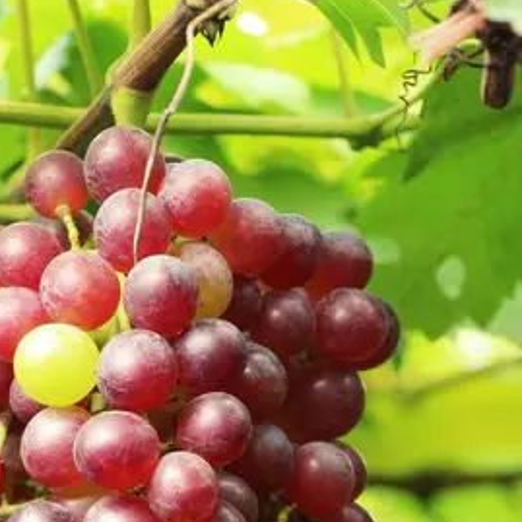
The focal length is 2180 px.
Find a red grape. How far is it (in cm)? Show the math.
Pixel: (117, 451)
Edges: (74, 449), (160, 451)
Size in pixels = √((160 − 74)² + (451 − 449)²) = 86 px
True size ≈ 2.0 cm
Distance = focal length × true size ÷ size in pixels = 2180 × 2.0 ÷ 86 = 50.7 cm
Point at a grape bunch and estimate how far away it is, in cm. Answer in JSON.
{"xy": [115, 511], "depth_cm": 50.6}
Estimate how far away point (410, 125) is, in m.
0.65
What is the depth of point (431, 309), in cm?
73.5
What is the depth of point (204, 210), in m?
0.53
